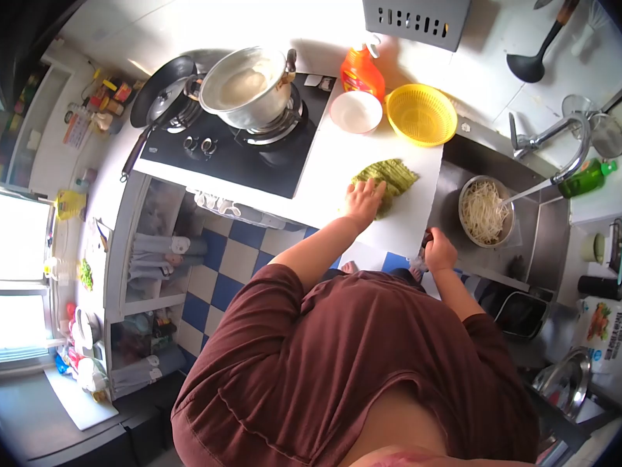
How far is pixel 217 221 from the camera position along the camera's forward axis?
4.918 ft

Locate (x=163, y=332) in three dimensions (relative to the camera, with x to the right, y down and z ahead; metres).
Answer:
(-1.041, 0.705, 1.360)

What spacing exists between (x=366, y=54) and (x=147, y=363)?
5.859ft

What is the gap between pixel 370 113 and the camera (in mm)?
554

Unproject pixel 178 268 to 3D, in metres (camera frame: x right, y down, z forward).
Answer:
(-0.898, 0.239, 1.442)

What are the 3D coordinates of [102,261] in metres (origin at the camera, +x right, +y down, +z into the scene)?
(-0.941, 0.129, 0.769)

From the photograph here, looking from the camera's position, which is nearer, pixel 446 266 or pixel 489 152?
pixel 446 266

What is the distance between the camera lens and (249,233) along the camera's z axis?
4.747 feet

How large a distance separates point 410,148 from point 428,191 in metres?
0.122

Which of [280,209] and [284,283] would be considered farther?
[280,209]

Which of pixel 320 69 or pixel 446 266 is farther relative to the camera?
pixel 320 69

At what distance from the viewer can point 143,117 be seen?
0.655 meters

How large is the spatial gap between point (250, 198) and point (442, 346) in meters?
0.622

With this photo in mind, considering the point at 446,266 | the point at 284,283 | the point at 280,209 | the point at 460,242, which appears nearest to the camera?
the point at 284,283

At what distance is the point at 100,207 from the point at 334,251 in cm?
115.1

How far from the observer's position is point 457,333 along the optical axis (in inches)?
9.17

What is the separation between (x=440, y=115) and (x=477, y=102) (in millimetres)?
129

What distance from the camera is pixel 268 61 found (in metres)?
0.506

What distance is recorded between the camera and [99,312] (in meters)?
0.769

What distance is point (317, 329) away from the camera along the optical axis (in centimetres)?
25.2

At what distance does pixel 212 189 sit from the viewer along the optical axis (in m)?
0.746

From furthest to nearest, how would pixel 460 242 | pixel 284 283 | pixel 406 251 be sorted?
pixel 460 242, pixel 406 251, pixel 284 283

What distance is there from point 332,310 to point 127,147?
3.717ft
